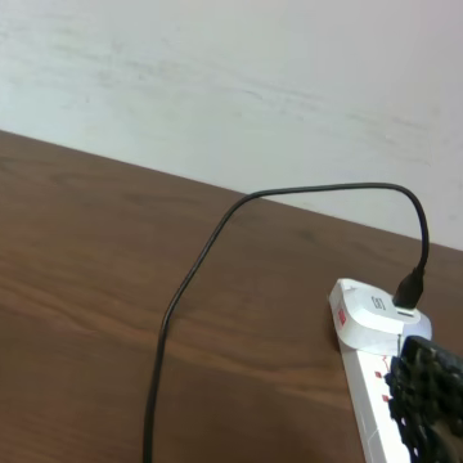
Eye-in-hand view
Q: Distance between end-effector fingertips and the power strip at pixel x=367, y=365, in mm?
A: About 277 mm straight-line.
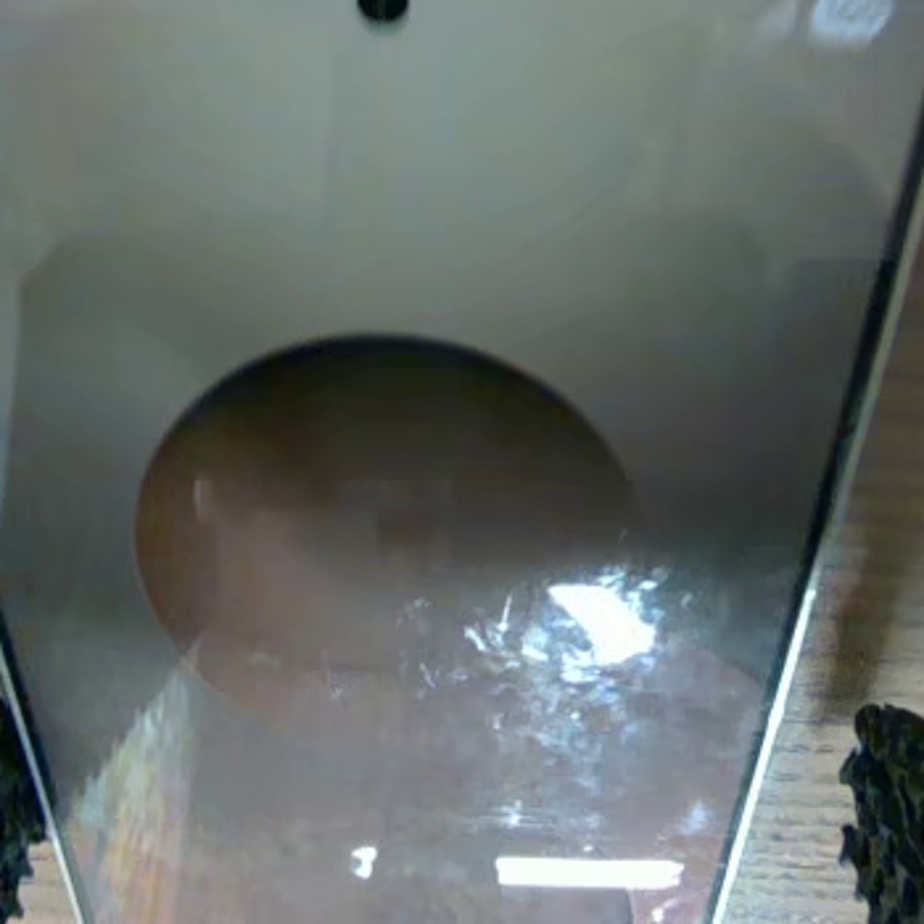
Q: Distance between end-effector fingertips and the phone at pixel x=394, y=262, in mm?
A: About 55 mm straight-line.
